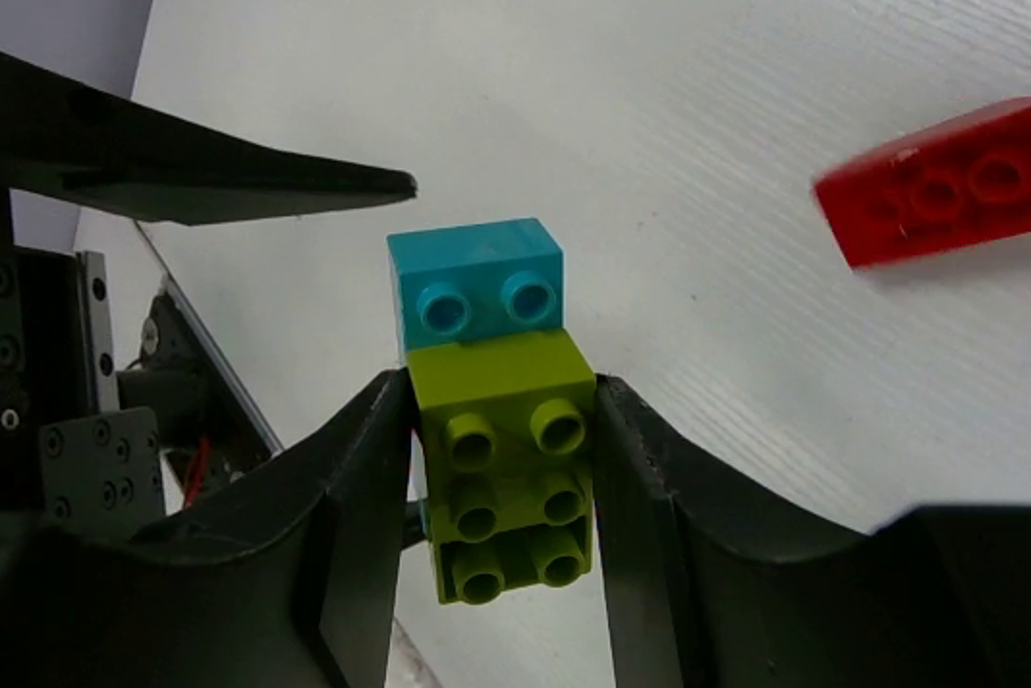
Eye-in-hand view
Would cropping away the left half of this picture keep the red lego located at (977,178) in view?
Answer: yes
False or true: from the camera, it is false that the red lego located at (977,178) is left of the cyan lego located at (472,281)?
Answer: true
